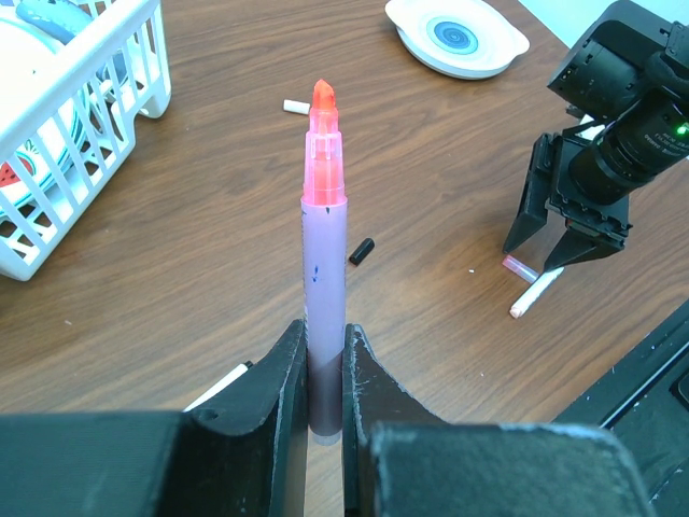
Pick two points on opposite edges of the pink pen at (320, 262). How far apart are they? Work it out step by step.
Real size ≈ 1.0 cm
Opposite edges: (303, 262), (345, 262)
Apparent size = 345 - 303 = 42 px
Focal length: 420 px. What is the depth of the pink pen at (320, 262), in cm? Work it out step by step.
Depth = focal length × real size / apparent size = 420 × 1.0 / 42 = 10.0 cm
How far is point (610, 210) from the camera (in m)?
0.38
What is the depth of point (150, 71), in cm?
40.7
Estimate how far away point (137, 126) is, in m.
0.46
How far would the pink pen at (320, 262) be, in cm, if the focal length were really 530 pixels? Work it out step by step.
Depth = focal length × real size / apparent size = 530 × 1.0 / 42 = 12.6 cm
